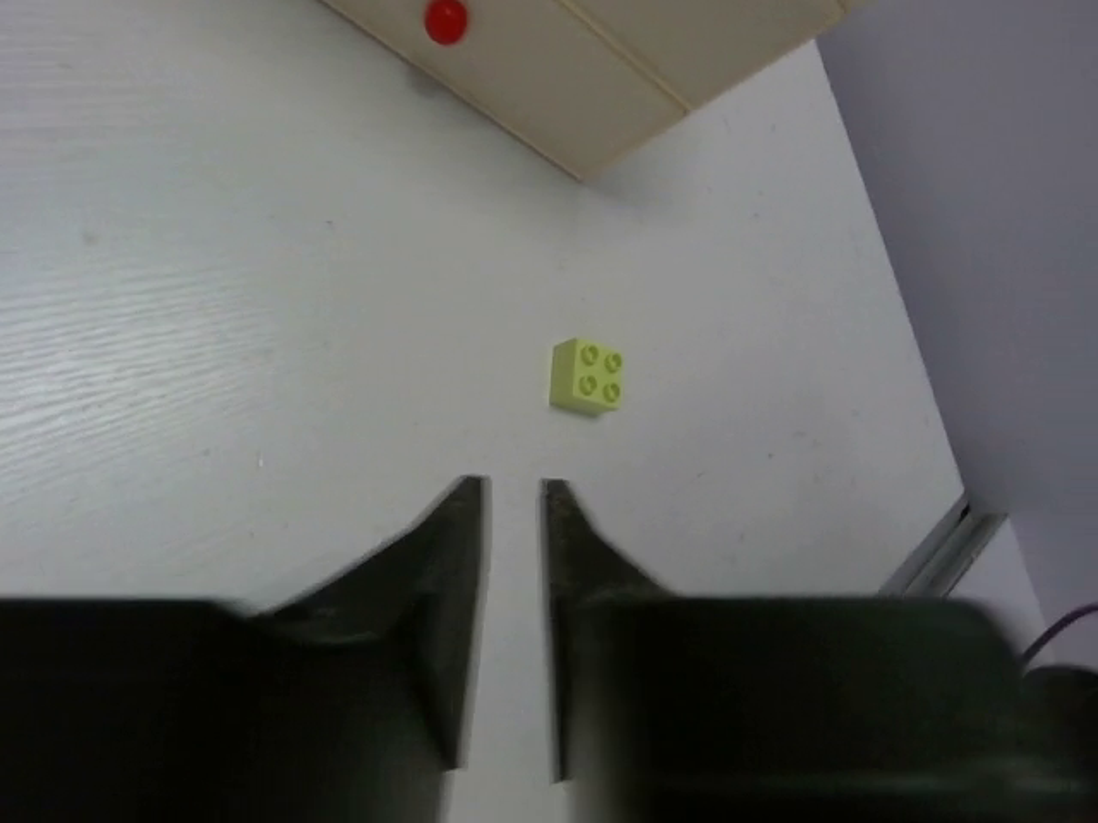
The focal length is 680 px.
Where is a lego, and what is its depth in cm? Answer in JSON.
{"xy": [585, 386], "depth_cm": 33.3}
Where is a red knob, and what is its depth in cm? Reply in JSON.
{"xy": [452, 26], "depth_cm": 29.1}
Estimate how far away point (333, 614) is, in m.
0.075
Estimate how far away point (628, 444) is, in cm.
37.4
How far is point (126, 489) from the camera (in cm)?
22.8
